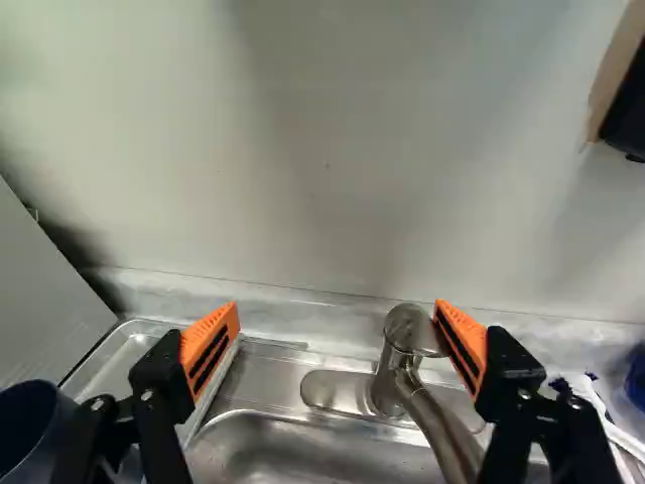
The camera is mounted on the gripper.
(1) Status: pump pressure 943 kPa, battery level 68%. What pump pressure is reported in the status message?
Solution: 943 kPa
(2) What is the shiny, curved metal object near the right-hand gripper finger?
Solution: A faucet
(3) Which is nearer to the camera, would you say: point x=547, y=245 or point x=137, y=352?
Solution: point x=547, y=245
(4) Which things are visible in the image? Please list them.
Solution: Sink, faucet, gripper fingers, wall, dark blue container
(5) Find the distance between the faucet at pixel x=394, y=368 and the camera. [millimetres]
Solution: 261
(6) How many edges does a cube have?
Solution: Twelve edges
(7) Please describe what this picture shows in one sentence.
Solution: The picture shows a metal sink with a faucet in front of a pale wall, with two black and orange gripper fingers reaching into view.
